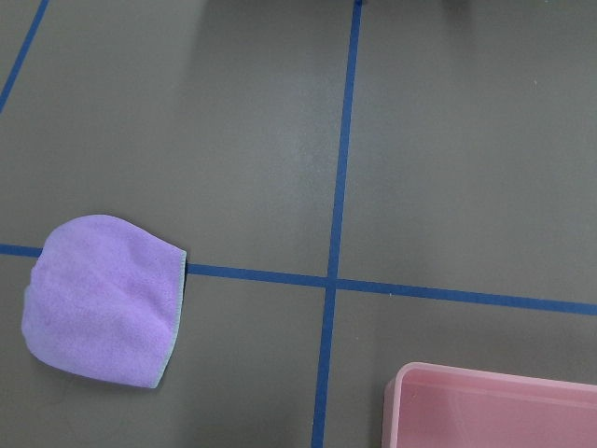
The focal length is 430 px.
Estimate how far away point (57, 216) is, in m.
0.450
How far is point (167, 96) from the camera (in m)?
0.497
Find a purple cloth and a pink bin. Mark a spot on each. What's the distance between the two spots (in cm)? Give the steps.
Purple cloth: at (104, 291), depth ≈ 38.6 cm
Pink bin: at (438, 406), depth ≈ 37.5 cm
Difference across the image ≈ 31.1 cm
Depth difference = 38.6 - 37.5 = 1.1 cm
Straight-line distance = sqrt(difference across the image^2 + depth difference^2) = sqrt(31.1^2 + 1.1^2) = 31.1 cm
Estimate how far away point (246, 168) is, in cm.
46.3
